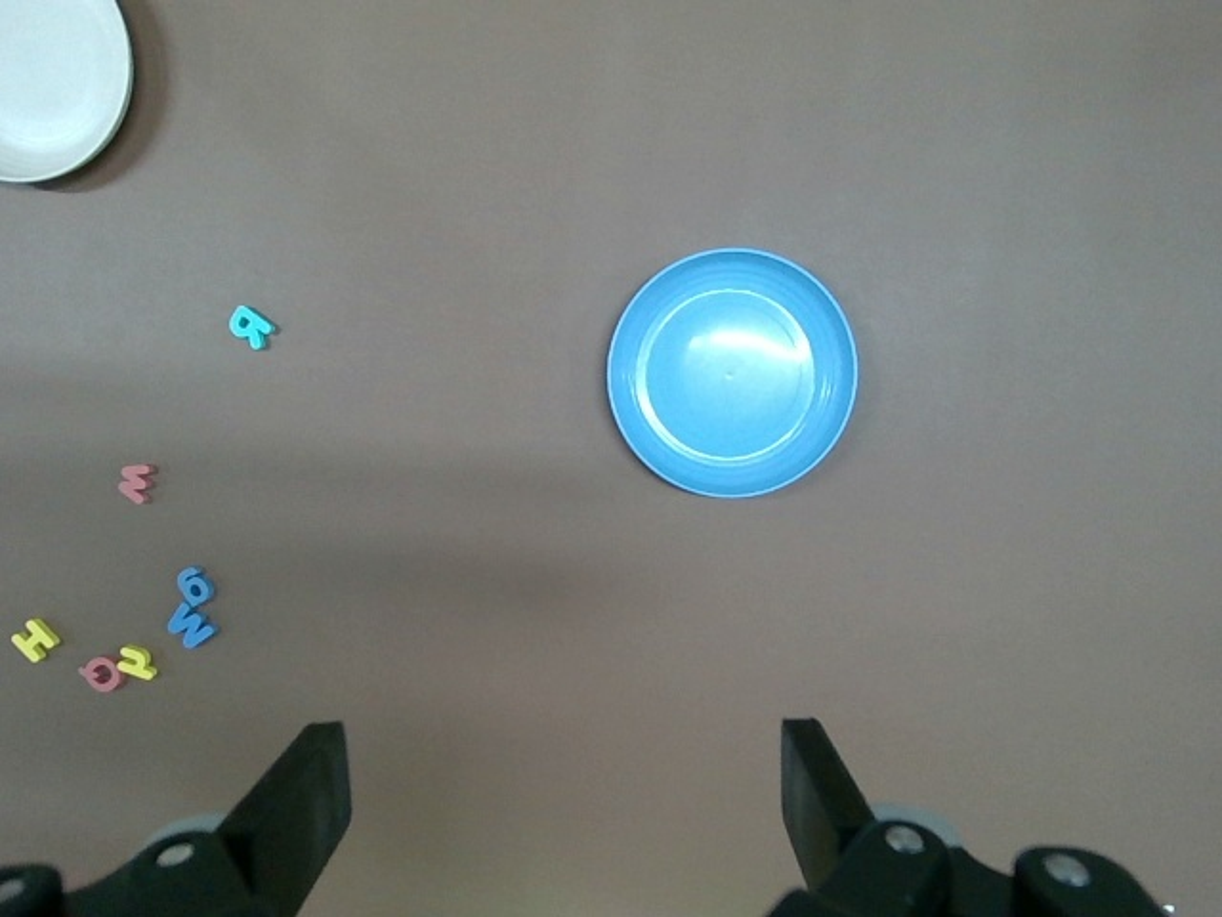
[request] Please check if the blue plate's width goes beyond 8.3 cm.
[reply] Yes
